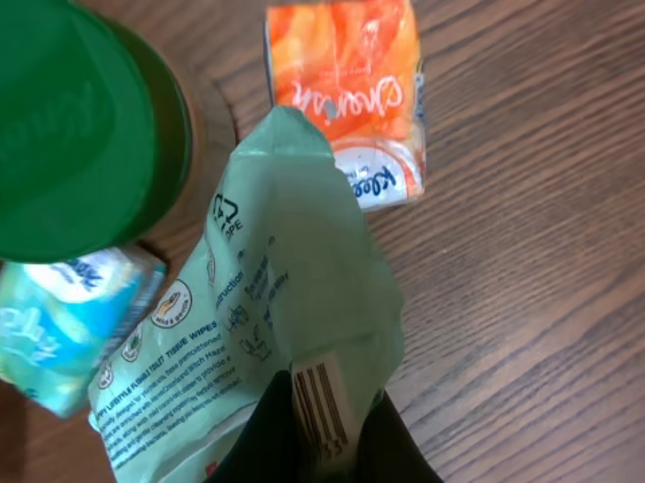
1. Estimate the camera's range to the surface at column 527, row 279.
18.9cm
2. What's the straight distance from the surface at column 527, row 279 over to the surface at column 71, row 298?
18.7cm
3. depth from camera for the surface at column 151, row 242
19.2cm
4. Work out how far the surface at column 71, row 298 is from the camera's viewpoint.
16.7cm
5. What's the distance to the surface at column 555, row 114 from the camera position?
17.6cm
